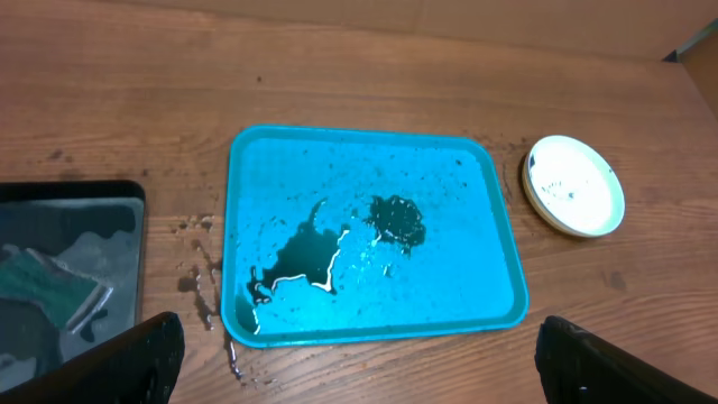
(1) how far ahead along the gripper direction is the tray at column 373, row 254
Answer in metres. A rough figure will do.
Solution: 0.35 metres
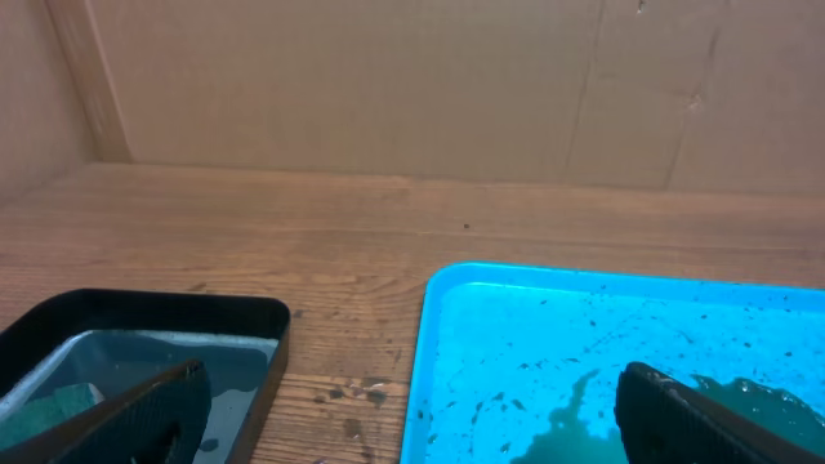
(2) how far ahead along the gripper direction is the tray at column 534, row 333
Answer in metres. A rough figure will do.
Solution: 0.20 metres
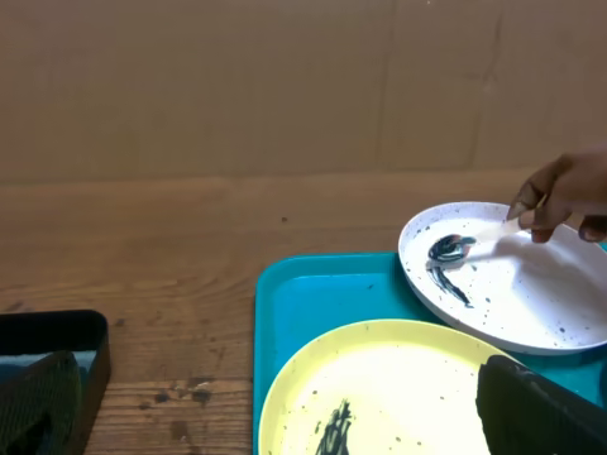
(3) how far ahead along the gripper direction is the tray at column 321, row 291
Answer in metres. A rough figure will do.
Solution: 0.24 metres
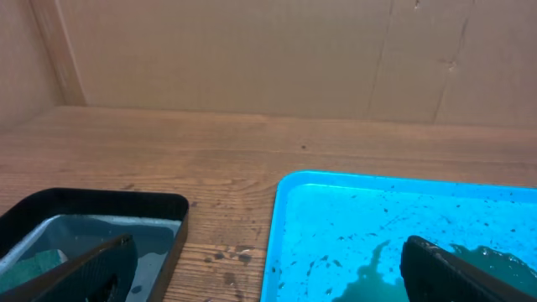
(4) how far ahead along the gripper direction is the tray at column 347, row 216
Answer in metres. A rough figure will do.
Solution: 0.20 metres
